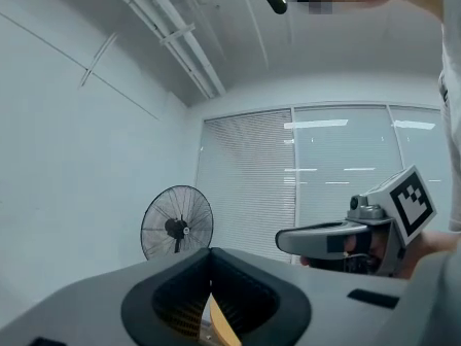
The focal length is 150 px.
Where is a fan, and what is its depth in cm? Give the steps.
Pixel: (179, 221)
Edge pixels: (141, 227), (211, 212)
Span in the image = sqrt((211 - 141)**2 + (227 - 212)**2) = 72 px
Actual span ~ 64.8 cm
Distance from the camera = focal length * actual span / span in the image = 150 * 64.8 / 72 = 135.0 cm
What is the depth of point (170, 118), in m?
1.932
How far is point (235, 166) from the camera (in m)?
1.745
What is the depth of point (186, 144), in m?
2.117
